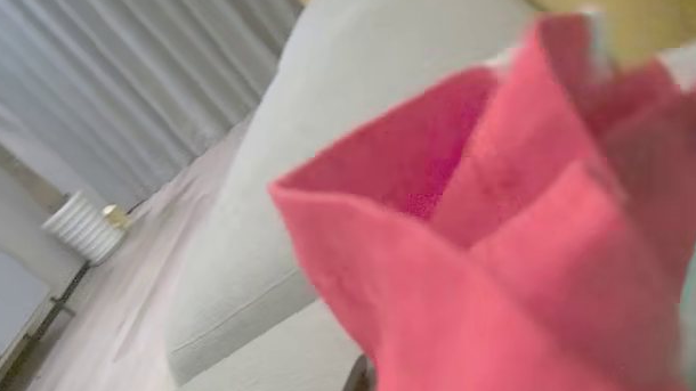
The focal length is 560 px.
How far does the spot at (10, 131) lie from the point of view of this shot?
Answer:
149.1 in
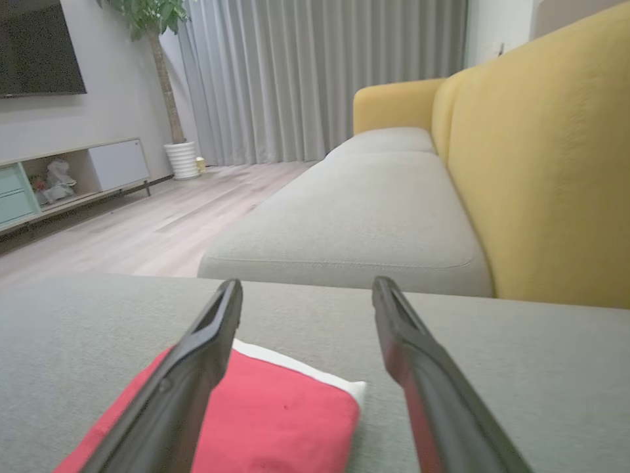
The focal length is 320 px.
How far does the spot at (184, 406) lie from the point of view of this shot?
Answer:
2.4 in
